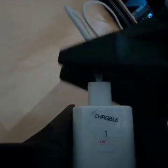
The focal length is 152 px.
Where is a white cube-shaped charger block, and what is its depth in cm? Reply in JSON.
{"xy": [103, 135], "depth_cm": 6.9}
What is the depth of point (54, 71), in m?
0.17
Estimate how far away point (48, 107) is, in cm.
14.3
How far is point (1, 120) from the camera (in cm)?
11.1
